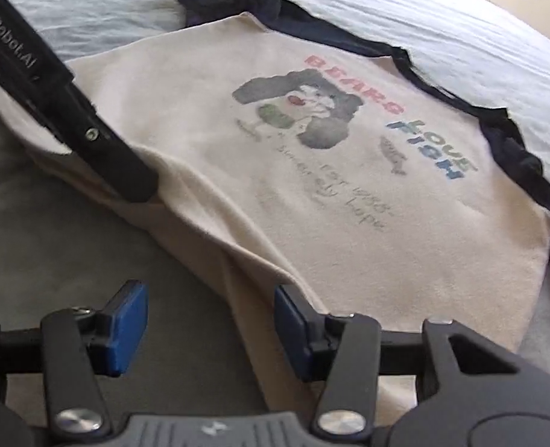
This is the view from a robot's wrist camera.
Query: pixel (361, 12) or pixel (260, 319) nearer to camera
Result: Pixel (260, 319)
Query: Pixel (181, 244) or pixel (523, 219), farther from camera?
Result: Pixel (523, 219)
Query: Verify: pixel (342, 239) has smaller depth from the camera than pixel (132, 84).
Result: Yep
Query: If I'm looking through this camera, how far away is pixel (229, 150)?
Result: Around 286 millimetres
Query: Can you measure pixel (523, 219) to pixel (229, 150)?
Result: Around 227 millimetres
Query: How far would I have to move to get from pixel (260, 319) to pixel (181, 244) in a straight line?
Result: Around 54 millimetres
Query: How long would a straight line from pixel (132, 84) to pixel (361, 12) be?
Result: Around 472 millimetres
